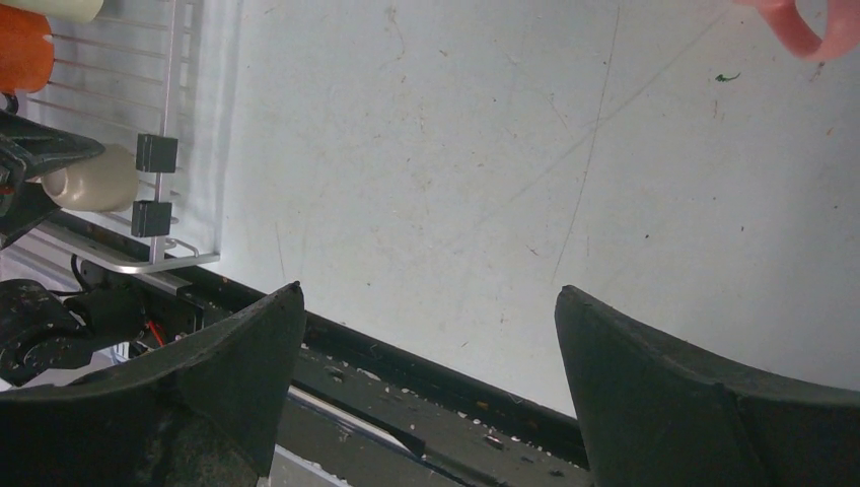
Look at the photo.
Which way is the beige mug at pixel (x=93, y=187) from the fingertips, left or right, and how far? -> 305 mm to the left
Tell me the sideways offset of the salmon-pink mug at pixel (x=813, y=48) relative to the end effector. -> 171 mm to the right
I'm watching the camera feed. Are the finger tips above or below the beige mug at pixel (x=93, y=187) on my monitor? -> Below
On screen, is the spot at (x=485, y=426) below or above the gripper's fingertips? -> Below
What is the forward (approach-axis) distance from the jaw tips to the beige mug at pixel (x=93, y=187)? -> Approx. 205 mm
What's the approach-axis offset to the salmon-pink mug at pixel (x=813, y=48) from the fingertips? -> Approx. 107 mm
